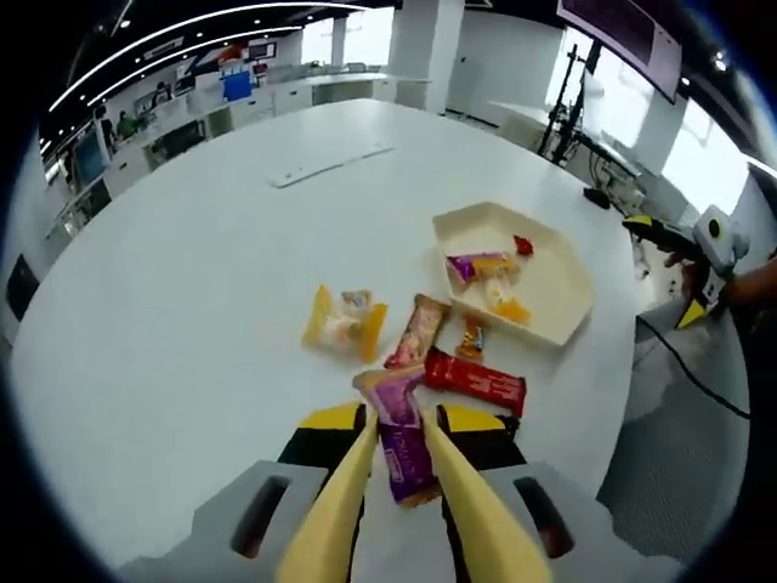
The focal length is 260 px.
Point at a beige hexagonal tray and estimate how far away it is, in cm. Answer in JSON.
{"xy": [565, 273], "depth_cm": 28.8}
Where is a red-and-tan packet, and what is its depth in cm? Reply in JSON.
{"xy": [417, 330], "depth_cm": 21.6}
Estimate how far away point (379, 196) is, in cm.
36.9
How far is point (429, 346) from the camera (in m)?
0.21
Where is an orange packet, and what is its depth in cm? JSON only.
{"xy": [509, 301], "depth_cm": 23.3}
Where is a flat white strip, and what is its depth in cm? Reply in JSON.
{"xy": [329, 167], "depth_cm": 42.2}
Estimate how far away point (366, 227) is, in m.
0.32
